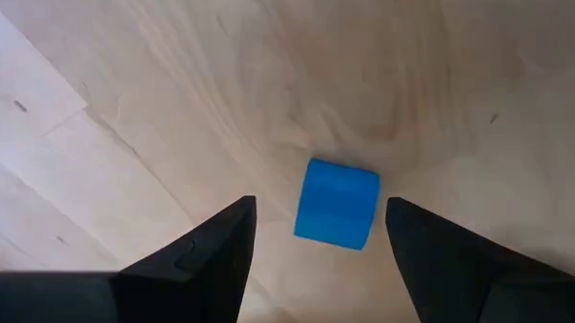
closer: the spot at pixel (235, 298) or the blue block at (337, 203):
spot at pixel (235, 298)
closer: the spot at pixel (92, 207) or the spot at pixel (133, 81):
spot at pixel (133, 81)
closer: the spot at pixel (571, 163) or the spot at pixel (163, 233):
spot at pixel (571, 163)
closer: the spot at pixel (225, 162) or the spot at pixel (316, 50):
spot at pixel (316, 50)
